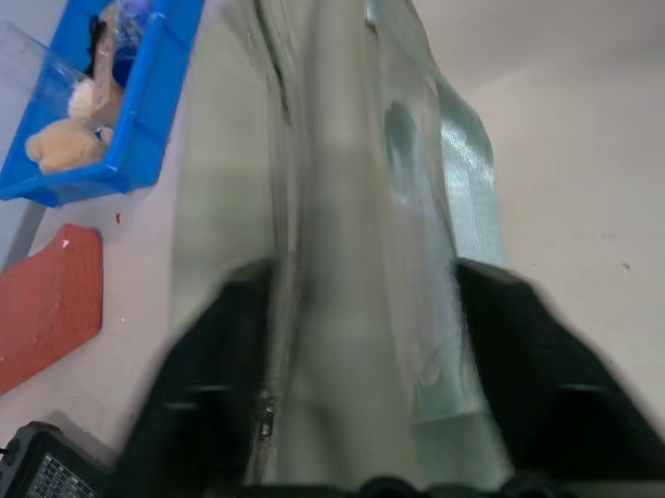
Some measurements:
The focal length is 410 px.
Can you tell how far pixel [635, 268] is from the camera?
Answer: 193 mm
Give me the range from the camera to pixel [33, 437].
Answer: 346 mm
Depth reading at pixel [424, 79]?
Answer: 169 mm
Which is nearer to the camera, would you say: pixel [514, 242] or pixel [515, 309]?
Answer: Pixel [515, 309]
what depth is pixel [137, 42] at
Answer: 459 mm
